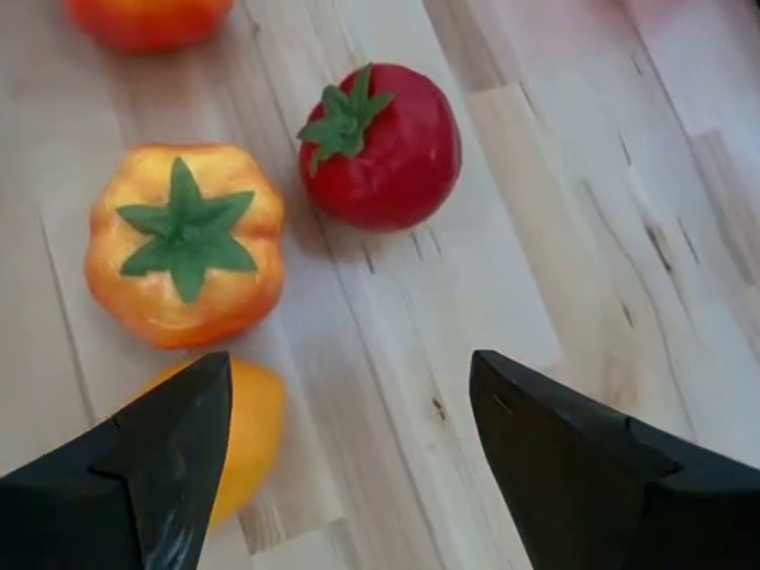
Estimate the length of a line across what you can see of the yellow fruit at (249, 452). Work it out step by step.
Real size ≈ 5.2 cm
Edge pixels: (242, 506), (260, 368)
Size in the image = sqrt((260 - 242)^2 + (506 - 368)^2) = 139 px
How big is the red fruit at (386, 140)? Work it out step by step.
Real size ≈ 6.5 cm
Edge pixels: (341, 219), (425, 76)
Size in the image = sqrt((425 - 341)^2 + (219 - 76)^2) = 166 px
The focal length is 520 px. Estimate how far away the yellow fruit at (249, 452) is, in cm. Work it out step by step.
Depth = focal length * real size / size in the image = 520 * 5.2 / 139 = 19.5 cm
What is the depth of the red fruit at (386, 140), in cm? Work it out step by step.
Depth = focal length * real size / size in the image = 520 * 6.5 / 166 = 20.4 cm
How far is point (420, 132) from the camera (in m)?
0.20
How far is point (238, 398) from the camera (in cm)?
18.4
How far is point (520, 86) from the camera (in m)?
0.29
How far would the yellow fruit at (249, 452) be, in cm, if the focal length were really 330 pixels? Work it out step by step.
Depth = focal length * real size / size in the image = 330 * 5.2 / 139 = 12.3 cm
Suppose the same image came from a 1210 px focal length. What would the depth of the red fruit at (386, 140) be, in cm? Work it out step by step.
Depth = focal length * real size / size in the image = 1210 * 6.5 / 166 = 47.4 cm
